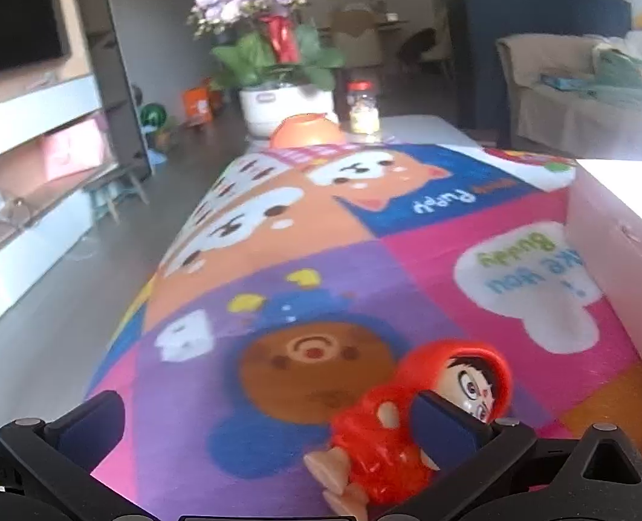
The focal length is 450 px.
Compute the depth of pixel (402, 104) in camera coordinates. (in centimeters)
353.2
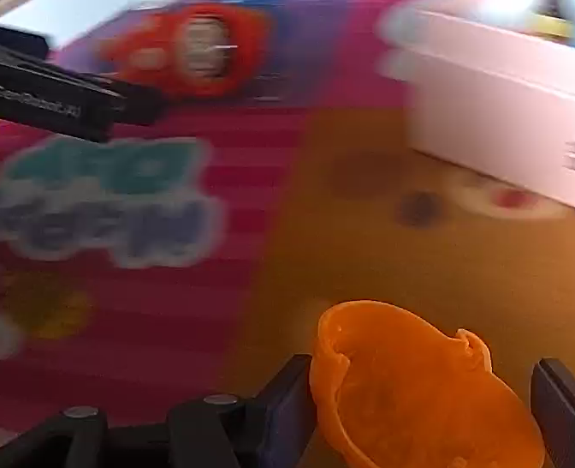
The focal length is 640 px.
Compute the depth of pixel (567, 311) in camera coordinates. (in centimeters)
19.9
